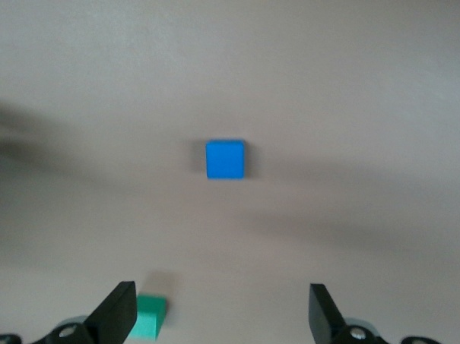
Operator: How big is the gap between the gripper tips and the saturated blue block located at 225,153?
Robot: 0.251 m
